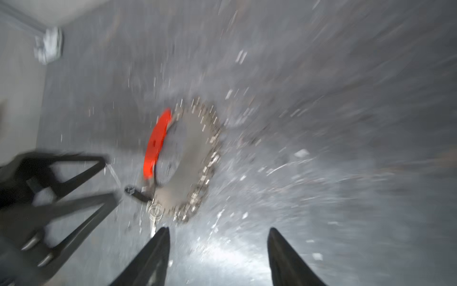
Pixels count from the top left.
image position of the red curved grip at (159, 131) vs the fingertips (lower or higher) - higher
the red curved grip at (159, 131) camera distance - 10.8 in
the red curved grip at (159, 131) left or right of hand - left
